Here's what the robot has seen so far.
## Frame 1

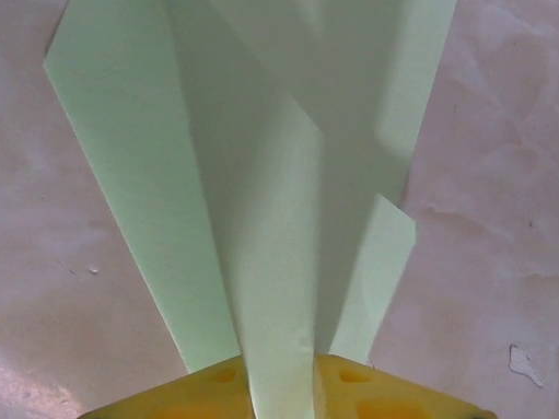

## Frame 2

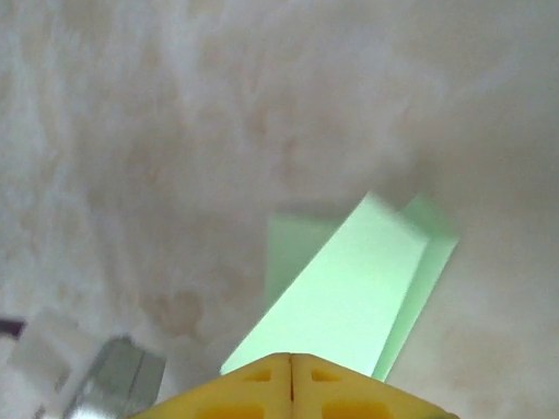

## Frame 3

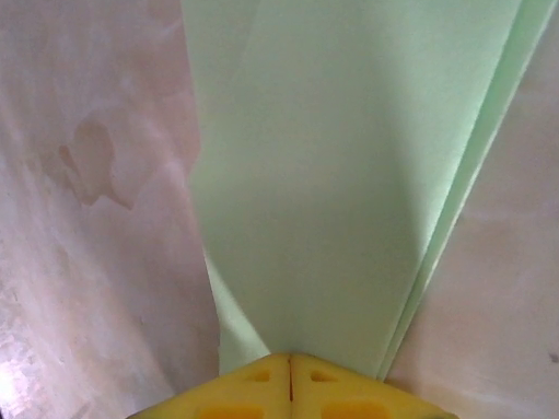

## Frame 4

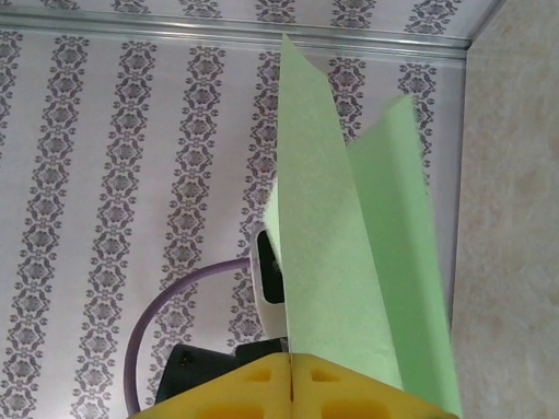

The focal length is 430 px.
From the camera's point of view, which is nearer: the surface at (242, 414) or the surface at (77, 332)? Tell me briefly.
The surface at (242, 414), I think.
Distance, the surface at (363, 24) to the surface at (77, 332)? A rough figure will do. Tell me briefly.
Just about 0.76 meters.
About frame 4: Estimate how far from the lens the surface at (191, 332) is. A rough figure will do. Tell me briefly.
It's 0.77 meters away.
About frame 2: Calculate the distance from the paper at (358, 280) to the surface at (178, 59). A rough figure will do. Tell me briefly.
Approximately 0.16 meters.
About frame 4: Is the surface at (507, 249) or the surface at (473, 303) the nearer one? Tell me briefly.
The nearer one is the surface at (507, 249).
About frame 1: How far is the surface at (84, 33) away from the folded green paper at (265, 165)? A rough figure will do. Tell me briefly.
0.05 meters
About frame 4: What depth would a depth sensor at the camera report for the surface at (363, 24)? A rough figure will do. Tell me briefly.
That's 0.77 meters.
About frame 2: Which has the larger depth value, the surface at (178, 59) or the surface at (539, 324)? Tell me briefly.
The surface at (178, 59) is further.
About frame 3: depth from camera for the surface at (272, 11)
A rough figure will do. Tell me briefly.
Somewhere near 0.07 meters.
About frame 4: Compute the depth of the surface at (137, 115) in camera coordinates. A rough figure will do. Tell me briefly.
It's about 0.83 meters away.
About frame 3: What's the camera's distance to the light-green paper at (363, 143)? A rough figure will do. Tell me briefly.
It's roughly 0.07 meters from the lens.
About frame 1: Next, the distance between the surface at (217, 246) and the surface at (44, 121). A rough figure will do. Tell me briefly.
My estimate is 0.05 meters.
